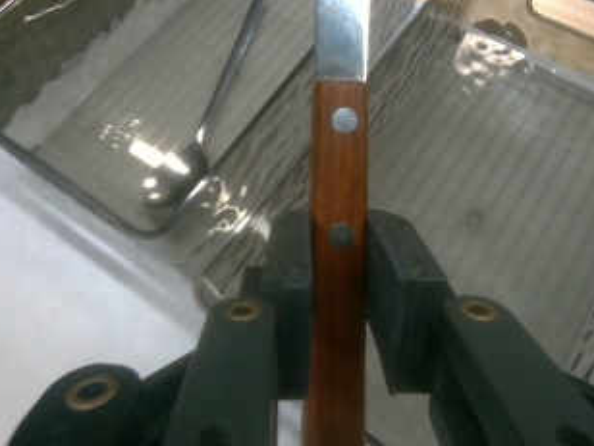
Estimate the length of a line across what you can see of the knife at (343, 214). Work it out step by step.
Physical size ≈ 1.1 cm
Opposite edges: (311, 214), (365, 214)
Apparent size = 365 - 311 = 54 px
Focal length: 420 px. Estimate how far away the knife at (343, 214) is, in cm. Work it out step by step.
Distance = focal length × physical size / apparent size = 420 × 1.1 / 54 = 8.6 cm
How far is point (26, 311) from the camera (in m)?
0.229
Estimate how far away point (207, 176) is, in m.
0.171
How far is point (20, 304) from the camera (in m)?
0.231
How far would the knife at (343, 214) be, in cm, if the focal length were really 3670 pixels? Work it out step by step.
Distance = focal length × physical size / apparent size = 3670 × 1.1 / 54 = 74.8 cm
